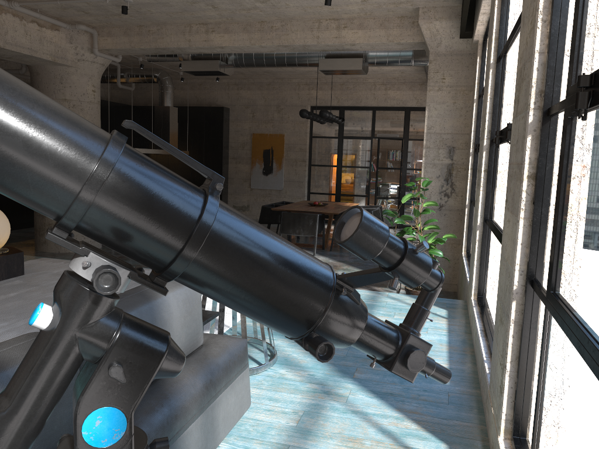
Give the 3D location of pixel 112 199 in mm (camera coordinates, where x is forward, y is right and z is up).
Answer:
(463, -167, 22)

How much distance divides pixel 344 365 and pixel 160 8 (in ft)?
19.2

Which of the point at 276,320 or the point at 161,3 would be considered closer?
the point at 276,320

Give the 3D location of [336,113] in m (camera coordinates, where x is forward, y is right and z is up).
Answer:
(13.71, 0.98, 2.95)

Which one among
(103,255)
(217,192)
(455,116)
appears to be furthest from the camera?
(455,116)

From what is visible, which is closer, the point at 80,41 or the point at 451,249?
the point at 451,249

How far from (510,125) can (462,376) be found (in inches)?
57.8

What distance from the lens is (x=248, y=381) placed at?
2.52 meters

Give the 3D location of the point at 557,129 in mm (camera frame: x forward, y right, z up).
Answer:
(1713, 853, 314)

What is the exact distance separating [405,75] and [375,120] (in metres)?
1.46

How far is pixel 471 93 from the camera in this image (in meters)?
6.66

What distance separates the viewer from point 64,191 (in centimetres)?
45

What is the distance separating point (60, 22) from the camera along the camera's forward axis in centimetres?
773

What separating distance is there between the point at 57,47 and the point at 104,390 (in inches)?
341

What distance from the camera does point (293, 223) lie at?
9327 mm

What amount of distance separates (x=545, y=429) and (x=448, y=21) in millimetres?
5927

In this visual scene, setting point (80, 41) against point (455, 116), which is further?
point (80, 41)

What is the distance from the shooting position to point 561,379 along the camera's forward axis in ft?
4.68

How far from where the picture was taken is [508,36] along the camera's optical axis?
11.4 feet

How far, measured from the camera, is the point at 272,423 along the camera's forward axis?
7.98ft

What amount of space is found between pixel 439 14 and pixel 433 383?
5096 millimetres

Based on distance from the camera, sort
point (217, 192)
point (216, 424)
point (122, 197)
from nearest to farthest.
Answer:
point (122, 197)
point (217, 192)
point (216, 424)

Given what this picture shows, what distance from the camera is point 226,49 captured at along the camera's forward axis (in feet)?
26.2
